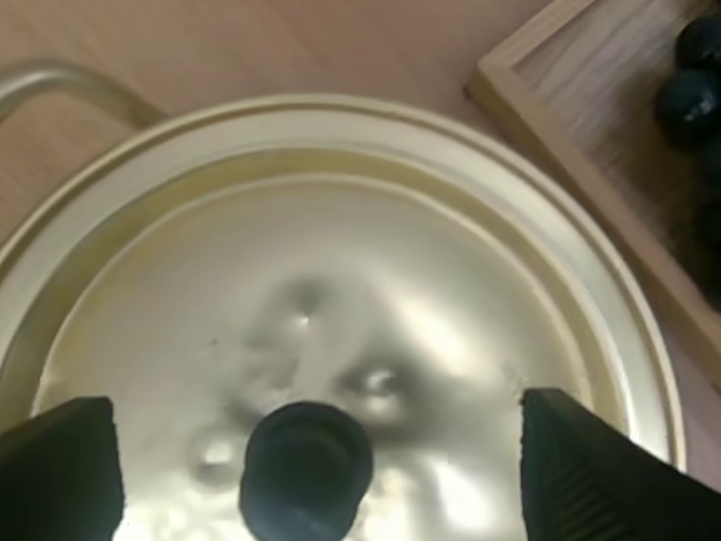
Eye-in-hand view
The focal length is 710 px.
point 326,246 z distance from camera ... 6.6 inches
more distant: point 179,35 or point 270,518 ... point 179,35
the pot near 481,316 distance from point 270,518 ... 2.6 inches
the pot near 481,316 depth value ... 6.5 inches
